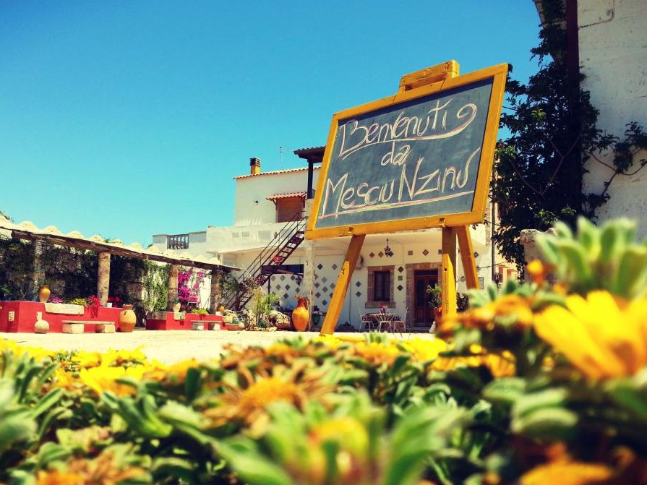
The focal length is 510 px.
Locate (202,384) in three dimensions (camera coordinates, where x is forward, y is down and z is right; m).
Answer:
(0.73, 0.21, -0.18)

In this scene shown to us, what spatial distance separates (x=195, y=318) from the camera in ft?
50.4

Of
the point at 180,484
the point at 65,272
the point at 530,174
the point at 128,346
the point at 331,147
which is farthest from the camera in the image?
the point at 65,272

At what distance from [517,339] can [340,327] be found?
15632mm

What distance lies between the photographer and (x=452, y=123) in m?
4.48

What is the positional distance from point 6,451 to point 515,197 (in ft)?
33.3

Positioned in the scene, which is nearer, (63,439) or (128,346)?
(63,439)

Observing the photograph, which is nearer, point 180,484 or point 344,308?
point 180,484

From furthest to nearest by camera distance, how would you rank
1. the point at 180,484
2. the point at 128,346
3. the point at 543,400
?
the point at 128,346 → the point at 180,484 → the point at 543,400

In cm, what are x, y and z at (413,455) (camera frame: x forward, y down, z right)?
(38, 16, 7)

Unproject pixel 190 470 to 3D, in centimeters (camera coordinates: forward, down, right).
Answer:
(63, 28, -17)

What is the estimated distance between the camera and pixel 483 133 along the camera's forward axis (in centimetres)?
423

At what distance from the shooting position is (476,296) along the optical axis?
77 cm

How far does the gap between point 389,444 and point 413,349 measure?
61 centimetres

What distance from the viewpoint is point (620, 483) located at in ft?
1.22

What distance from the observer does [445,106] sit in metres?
4.59

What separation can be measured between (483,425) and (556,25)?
1133 centimetres

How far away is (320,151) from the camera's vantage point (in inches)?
693

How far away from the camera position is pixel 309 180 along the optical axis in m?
18.6

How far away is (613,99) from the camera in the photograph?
9.18 metres

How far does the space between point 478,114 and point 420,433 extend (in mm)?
4292

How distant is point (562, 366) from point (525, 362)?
97 millimetres

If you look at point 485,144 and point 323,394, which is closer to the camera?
point 323,394
